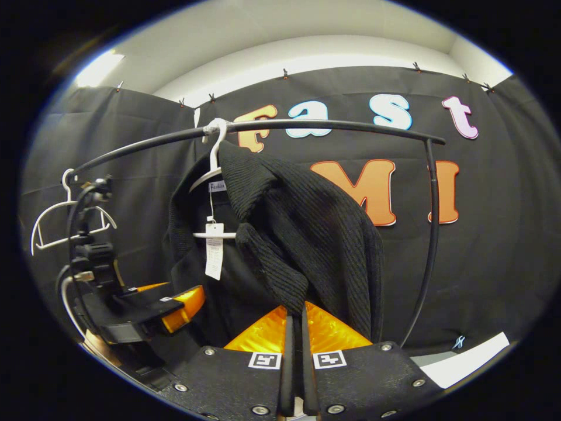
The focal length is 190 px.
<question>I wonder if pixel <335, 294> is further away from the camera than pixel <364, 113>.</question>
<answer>Nope.</answer>
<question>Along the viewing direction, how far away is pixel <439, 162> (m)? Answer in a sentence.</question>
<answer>That's 0.598 m.</answer>
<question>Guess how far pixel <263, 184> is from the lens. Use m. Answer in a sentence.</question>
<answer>The depth is 0.176 m.</answer>
